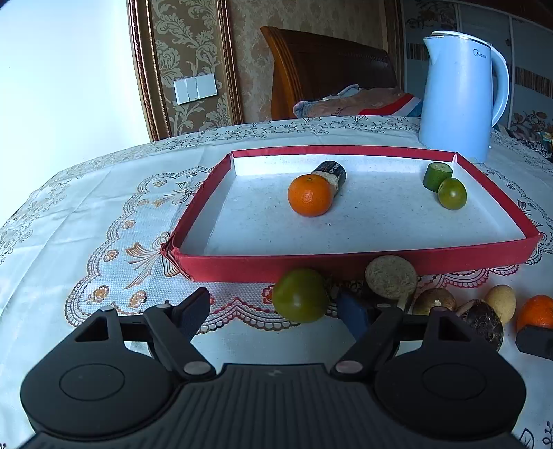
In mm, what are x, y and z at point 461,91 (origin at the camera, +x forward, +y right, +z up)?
(300, 314, 231)

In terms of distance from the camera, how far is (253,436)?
38 mm

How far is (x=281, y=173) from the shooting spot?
323 mm

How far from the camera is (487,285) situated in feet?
0.50

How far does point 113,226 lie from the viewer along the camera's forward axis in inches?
10.51

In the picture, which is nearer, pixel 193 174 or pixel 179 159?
pixel 193 174

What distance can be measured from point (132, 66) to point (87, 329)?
868mm

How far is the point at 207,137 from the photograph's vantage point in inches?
20.48

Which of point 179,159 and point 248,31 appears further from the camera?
point 248,31

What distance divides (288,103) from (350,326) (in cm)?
118.4

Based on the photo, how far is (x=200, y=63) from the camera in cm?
78.3

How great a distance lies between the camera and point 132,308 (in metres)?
0.17

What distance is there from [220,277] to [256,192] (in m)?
0.14

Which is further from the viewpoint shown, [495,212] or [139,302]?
[495,212]

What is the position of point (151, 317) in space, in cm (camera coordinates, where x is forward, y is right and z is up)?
(8.7, -4.6, -3.3)

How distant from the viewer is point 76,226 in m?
0.28

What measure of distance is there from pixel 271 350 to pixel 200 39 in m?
1.01
